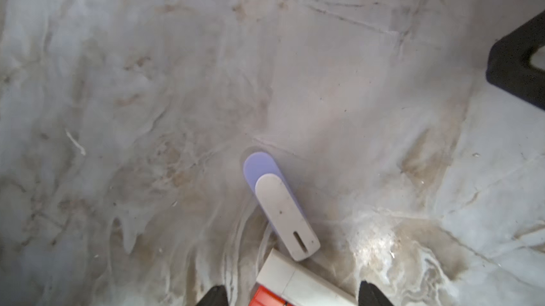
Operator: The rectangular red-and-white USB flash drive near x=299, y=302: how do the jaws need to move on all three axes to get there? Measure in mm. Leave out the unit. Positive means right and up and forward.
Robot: 2, -20, 9
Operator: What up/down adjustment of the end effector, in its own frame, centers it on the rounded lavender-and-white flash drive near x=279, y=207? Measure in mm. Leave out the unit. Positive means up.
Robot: 19
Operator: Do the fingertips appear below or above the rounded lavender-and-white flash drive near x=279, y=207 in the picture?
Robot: below
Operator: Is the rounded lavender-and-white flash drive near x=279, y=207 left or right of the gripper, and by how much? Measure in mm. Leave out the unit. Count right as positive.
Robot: -8
